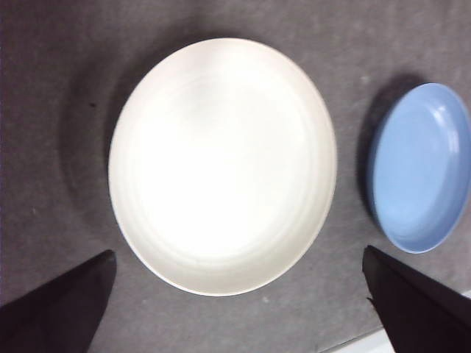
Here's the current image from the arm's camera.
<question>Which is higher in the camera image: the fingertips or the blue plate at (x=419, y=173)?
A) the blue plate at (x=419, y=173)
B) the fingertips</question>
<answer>A)</answer>
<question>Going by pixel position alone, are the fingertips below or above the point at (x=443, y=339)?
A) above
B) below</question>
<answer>A)</answer>
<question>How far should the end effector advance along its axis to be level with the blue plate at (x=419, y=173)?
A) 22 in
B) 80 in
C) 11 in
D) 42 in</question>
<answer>C)</answer>
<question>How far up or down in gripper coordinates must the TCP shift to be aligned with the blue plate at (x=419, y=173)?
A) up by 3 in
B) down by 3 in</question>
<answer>B)</answer>
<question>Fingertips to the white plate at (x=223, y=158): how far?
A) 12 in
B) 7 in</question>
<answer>B)</answer>
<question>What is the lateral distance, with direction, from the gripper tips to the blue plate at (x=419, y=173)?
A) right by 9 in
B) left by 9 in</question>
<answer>A)</answer>
